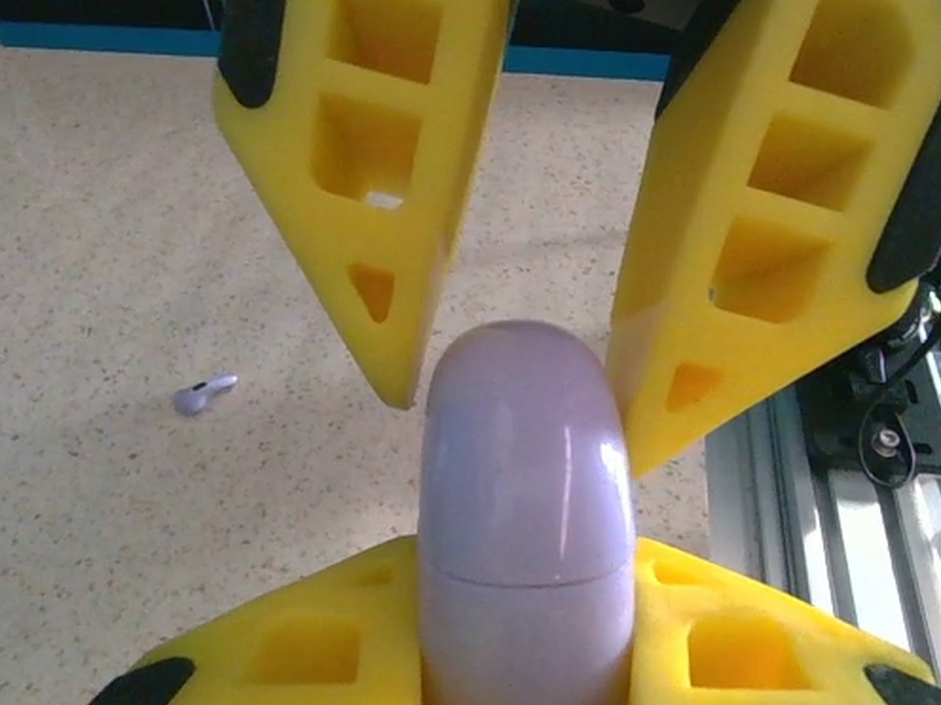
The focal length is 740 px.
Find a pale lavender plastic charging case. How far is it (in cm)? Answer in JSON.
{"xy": [526, 522], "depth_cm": 6.0}
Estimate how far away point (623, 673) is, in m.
0.063
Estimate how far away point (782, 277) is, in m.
0.085
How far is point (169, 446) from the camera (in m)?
0.379
